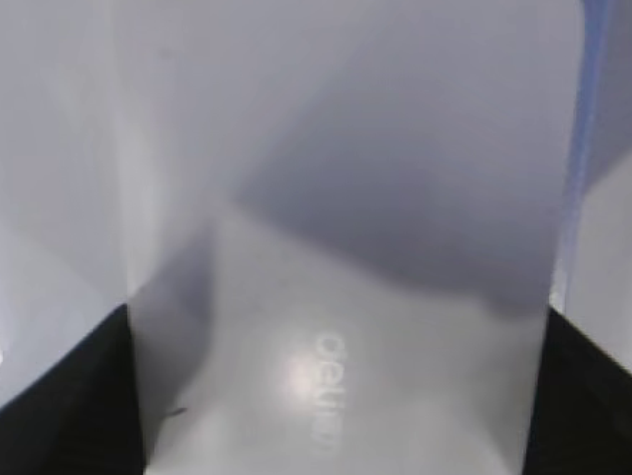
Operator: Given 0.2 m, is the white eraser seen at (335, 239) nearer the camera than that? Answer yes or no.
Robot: yes
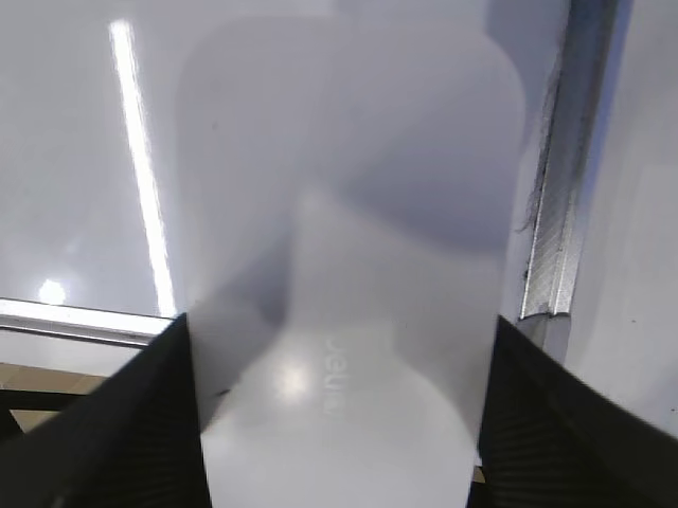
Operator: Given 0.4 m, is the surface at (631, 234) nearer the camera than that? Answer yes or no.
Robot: yes
